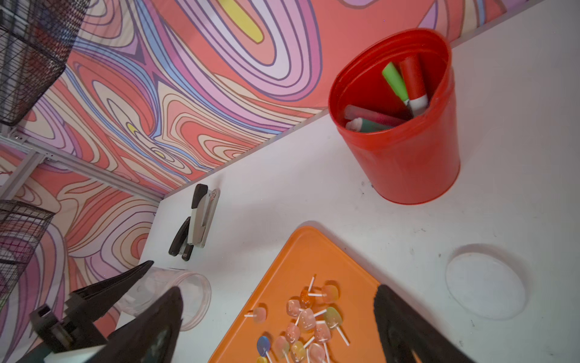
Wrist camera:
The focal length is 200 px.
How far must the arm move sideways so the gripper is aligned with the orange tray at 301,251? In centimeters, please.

Estimate: 3.3 centimeters to the right.

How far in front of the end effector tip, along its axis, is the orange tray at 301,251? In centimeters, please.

Around 19.0 centimeters forward.

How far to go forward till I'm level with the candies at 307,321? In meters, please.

0.102 meters ahead.

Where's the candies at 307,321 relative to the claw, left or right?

The answer is right.

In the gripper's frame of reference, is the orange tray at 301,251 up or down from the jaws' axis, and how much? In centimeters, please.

It's 16.0 centimeters down in the gripper's frame.

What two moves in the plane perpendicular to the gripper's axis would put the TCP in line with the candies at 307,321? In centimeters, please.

The gripper should go 3.5 centimeters to the right and 18.9 centimeters down.

